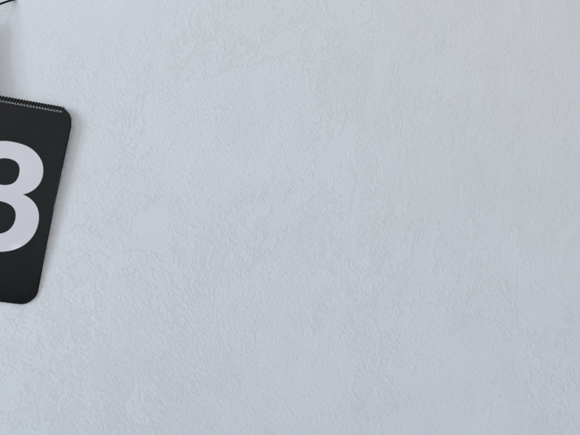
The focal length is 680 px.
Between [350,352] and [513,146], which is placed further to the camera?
[513,146]

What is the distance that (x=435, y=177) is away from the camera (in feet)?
3.79

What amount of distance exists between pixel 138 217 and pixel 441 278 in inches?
19.8

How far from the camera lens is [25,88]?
107cm

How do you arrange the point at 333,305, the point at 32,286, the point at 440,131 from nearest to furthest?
the point at 32,286 → the point at 333,305 → the point at 440,131

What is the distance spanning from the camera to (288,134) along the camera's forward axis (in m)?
1.12

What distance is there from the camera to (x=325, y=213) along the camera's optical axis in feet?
3.66

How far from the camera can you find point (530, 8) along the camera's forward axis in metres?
1.23

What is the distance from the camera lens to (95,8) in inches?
43.4

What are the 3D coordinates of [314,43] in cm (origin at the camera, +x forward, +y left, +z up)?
(115, -4, 30)

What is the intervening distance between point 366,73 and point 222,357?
53 centimetres

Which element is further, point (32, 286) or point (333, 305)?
point (333, 305)

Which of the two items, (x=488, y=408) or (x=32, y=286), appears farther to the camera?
(x=488, y=408)

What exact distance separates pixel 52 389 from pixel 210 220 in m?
0.34

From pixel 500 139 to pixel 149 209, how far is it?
2.03 feet

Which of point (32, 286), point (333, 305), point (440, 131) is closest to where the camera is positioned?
point (32, 286)

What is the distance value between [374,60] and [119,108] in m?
0.43

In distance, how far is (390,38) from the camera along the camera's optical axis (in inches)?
46.4

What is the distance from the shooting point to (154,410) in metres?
1.03

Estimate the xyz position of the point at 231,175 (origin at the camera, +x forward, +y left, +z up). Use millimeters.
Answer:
(1098, 94, 68)

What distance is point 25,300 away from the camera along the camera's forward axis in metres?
1.02

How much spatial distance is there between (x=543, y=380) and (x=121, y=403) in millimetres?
688

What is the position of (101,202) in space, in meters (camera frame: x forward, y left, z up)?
(1.06, 0.29, 0.02)
